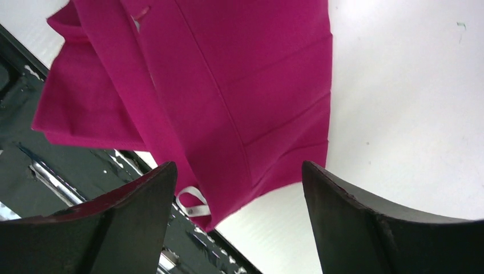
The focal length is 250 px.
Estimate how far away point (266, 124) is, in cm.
18.1
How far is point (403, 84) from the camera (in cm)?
23.5
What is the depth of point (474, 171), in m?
0.26
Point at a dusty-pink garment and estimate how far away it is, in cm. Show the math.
Position in the image: (141, 60)
Opposite edges: (35, 115), (329, 115)
Size in pixels = 329 - 35 = 294 px
Actual size: about 23.3 cm
Distance = focal length * actual size / size in pixels = 250 * 23.3 / 294 = 19.8 cm
